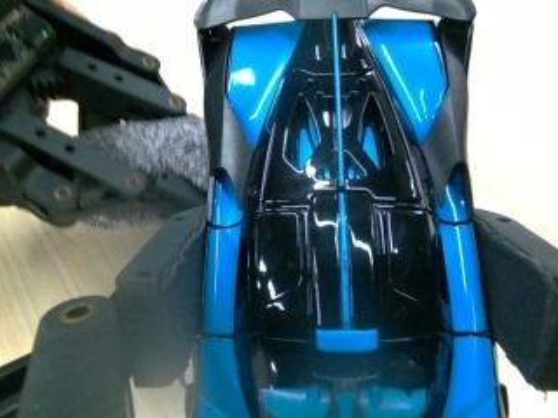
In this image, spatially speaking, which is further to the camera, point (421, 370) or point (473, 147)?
point (473, 147)

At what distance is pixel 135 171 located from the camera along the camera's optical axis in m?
0.14

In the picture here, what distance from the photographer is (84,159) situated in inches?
5.30

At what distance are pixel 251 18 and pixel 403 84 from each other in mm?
40

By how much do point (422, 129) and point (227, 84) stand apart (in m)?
0.05

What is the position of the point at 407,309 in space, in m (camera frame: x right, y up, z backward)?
(0.027, -0.021, -0.077)

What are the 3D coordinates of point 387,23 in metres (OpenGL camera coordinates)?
(0.026, 0.044, -0.088)

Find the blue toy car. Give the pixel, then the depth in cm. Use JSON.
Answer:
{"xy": [339, 216], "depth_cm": 8.0}

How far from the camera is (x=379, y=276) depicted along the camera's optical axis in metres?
0.08

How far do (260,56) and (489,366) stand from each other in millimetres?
84

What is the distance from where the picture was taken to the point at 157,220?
165 mm

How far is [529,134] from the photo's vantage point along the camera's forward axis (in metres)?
0.21

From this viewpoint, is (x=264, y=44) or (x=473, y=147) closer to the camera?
(x=264, y=44)

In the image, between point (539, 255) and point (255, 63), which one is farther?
point (255, 63)

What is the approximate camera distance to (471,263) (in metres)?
0.08

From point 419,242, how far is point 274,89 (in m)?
0.05

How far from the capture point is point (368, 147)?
3.30 inches

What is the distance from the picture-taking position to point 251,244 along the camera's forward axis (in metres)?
0.08
